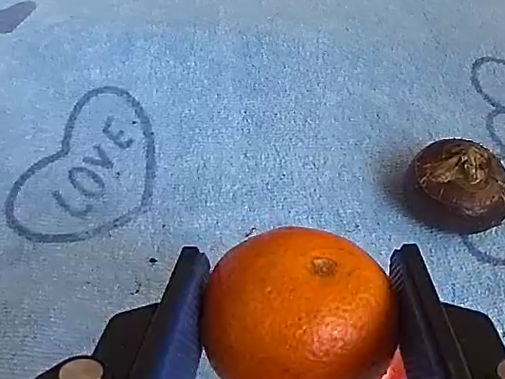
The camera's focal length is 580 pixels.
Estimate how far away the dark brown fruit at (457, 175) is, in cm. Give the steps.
Real size ≈ 3.8 cm
Edge pixels: (445, 139), (476, 231)
Size in the image = sqrt((476 - 445)^2 + (231 - 139)^2) = 97 px
Distance = focal length * real size / size in the image = 580 * 3.8 / 97 = 22.7 cm
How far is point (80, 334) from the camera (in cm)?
16.9
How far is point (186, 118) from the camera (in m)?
0.25
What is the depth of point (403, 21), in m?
0.32
